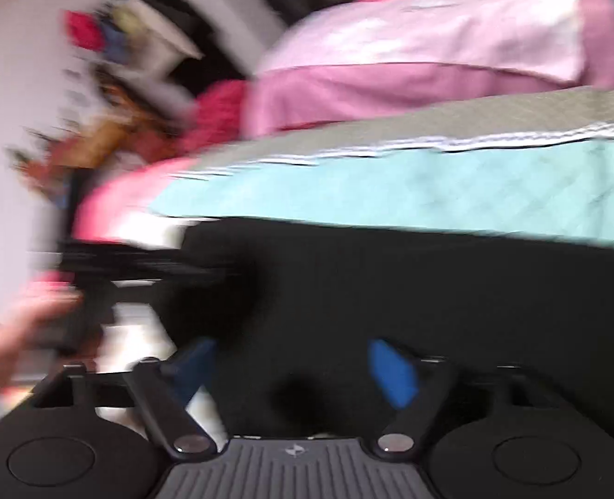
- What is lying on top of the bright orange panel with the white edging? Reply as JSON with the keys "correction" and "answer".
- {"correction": "The panel with the white edging is light turquoise, not bright orange.", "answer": "a large black cloth-like item"}
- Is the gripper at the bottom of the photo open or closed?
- Open
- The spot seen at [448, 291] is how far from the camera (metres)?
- 0.15 meters.
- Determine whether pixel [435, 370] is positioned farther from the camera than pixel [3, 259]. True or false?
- False.
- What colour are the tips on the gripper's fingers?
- Blue
